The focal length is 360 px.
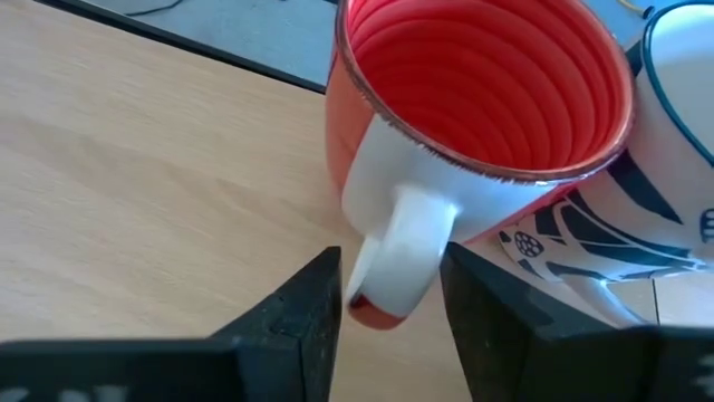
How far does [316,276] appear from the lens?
8.4cm

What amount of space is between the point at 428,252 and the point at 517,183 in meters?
0.027

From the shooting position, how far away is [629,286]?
0.618ft

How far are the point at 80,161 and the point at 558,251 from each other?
223 millimetres

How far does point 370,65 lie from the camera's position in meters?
0.131

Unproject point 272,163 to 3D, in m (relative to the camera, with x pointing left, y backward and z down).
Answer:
(0.044, -0.191, -0.020)

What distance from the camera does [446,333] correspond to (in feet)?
0.549

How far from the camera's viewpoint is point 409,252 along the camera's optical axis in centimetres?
9.2

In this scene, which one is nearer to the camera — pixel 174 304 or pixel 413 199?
pixel 413 199

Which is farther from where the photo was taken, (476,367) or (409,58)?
(409,58)

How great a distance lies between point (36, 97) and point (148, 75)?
5.3cm

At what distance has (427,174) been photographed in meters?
0.088

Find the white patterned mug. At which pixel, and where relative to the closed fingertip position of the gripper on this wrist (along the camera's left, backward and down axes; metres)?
(669, 146), offset (-0.074, 0.012, -0.033)

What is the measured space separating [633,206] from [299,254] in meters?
0.131

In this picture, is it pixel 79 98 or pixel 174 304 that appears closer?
pixel 174 304

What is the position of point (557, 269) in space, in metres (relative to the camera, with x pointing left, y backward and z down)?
(-0.091, -0.164, 0.031)

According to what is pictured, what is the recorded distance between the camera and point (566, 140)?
121 millimetres

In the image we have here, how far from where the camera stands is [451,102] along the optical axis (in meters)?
0.151
